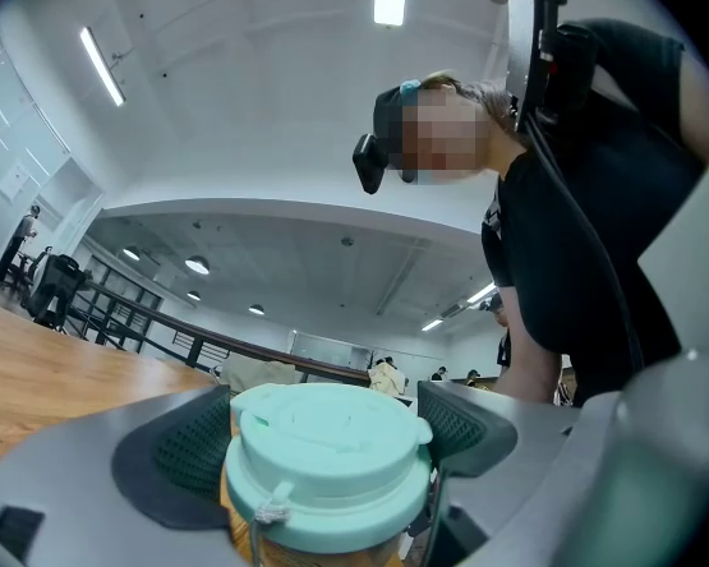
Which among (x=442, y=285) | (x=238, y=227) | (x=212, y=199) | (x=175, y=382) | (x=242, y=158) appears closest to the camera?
(x=175, y=382)

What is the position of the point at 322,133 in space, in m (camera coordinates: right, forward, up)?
(-0.349, 2.030, 1.873)

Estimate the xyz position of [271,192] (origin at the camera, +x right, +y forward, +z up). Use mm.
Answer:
(-720, 1524, 824)

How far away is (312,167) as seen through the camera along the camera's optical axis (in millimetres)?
1720

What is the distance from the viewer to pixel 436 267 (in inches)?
151.01

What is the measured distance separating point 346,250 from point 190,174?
9.363ft

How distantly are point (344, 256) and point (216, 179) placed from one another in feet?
8.790

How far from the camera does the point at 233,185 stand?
1.570m

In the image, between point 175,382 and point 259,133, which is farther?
point 259,133

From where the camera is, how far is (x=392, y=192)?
1.613 metres

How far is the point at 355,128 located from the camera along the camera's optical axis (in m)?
2.020

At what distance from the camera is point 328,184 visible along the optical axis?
1608mm

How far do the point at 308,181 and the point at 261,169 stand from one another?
0.614 m

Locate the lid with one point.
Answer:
(332, 462)

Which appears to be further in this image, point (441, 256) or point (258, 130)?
point (441, 256)

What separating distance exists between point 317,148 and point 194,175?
1.527 m

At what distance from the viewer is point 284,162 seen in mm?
1756

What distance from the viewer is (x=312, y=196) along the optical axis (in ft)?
4.993
